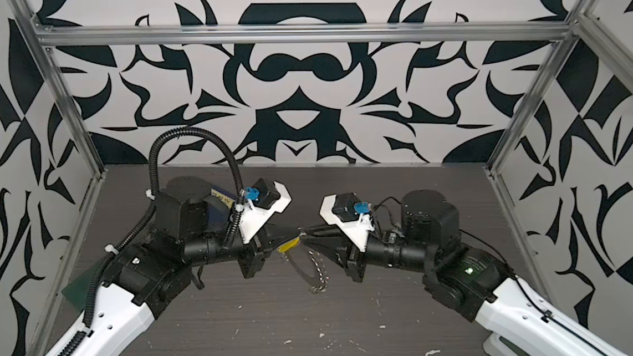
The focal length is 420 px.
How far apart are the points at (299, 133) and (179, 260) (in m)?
0.731
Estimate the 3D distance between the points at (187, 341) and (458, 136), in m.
0.912
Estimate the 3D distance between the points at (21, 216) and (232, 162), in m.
0.660
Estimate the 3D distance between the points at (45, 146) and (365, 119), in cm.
82.3
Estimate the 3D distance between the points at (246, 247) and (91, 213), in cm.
74.3
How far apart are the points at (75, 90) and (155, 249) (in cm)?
73.3
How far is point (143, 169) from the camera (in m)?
1.272
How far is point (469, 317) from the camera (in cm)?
53.4
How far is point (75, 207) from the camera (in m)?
1.189
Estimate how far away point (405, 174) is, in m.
1.248
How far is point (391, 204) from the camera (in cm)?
58.8
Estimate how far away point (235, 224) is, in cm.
54.4
